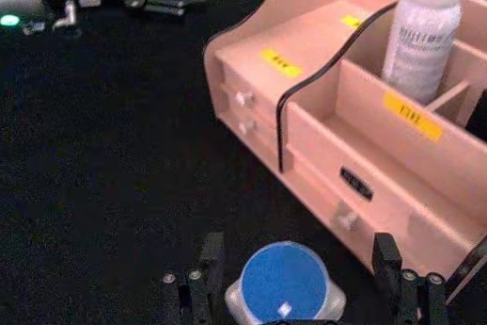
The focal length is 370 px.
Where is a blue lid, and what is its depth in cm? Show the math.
Pixel: (285, 275)
Edges: (241, 285), (327, 278)
Span in the image = sqrt((327 - 241)^2 + (285 - 278)^2) = 86 px
Actual span ≈ 5.2 cm
Depth = focal length * actual span / span in the image = 370 * 5.2 / 86 = 22.4 cm
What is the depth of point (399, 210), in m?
0.233
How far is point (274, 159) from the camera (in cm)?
35.6
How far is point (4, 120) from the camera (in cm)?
41.3
